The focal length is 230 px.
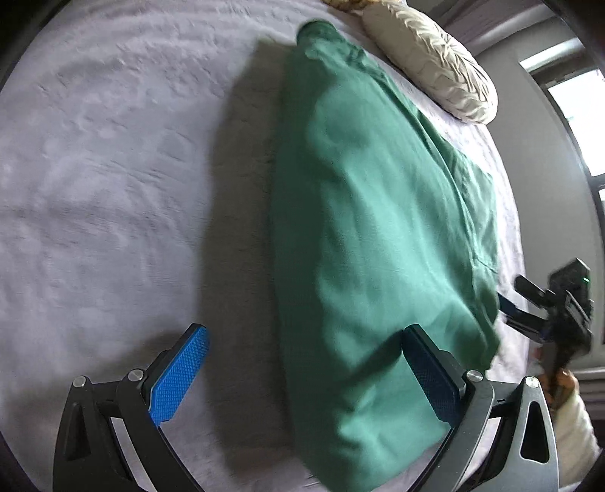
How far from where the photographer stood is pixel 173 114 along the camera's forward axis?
128 millimetres

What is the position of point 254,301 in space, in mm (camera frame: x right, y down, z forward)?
(-31, 25, 139)

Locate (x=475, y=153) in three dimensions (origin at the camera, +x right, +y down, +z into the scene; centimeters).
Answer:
(34.2, -21.3, 33.8)

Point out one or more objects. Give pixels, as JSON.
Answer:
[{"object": "cream pillow", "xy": [435, 57]}]

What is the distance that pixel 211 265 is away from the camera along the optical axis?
129mm

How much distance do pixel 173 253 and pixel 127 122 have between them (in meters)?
0.11

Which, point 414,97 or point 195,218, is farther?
point 414,97

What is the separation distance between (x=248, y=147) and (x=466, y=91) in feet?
1.48

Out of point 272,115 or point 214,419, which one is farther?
point 272,115

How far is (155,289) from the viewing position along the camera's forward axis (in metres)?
0.11

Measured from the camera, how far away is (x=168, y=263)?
0.383 feet

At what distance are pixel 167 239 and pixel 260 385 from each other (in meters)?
0.10

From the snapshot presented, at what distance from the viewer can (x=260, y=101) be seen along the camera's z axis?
0.537 feet

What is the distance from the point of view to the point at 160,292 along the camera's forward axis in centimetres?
11.3

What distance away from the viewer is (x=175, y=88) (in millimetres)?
129

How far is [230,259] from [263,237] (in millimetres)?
26

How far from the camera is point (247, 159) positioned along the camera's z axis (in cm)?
15.1

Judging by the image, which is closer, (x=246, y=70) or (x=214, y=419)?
(x=214, y=419)
